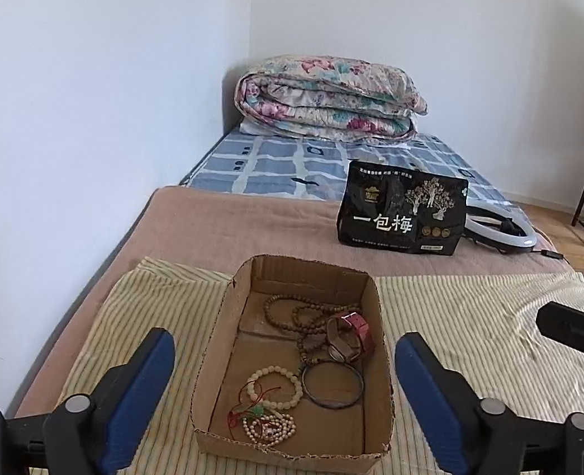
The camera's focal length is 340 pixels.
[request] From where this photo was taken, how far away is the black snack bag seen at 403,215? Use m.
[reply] 0.596
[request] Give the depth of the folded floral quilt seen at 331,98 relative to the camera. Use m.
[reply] 1.225
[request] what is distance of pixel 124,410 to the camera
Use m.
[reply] 0.076
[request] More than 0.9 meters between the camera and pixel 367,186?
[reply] no
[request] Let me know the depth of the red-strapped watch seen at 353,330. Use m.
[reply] 0.357
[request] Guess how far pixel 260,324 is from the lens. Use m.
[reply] 0.418
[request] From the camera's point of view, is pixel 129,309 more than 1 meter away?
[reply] no
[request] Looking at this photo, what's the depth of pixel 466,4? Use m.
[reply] 1.328
